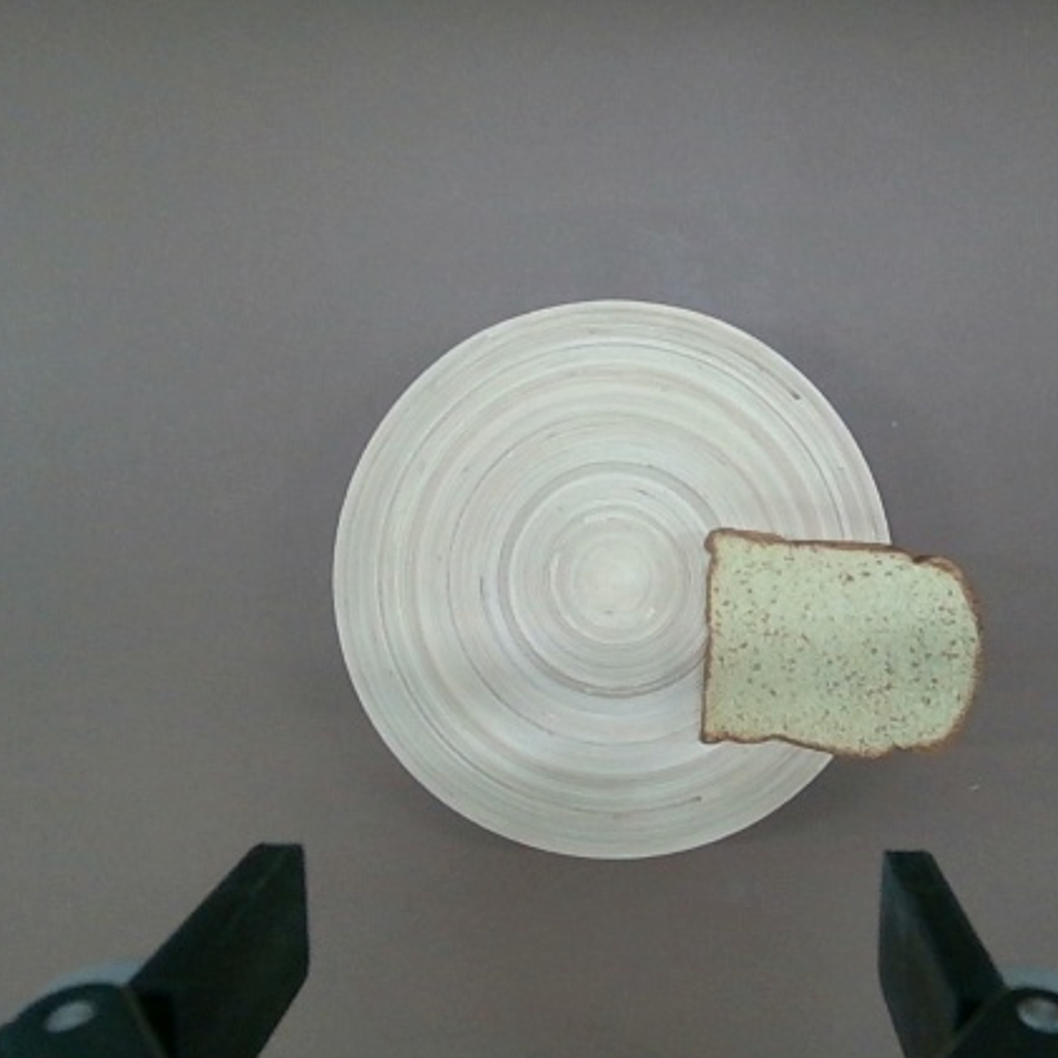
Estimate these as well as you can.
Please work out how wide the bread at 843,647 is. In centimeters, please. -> 13.7 centimeters.
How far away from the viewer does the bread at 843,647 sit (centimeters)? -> 50.1 centimeters.
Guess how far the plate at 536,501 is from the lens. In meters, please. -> 0.543 meters.
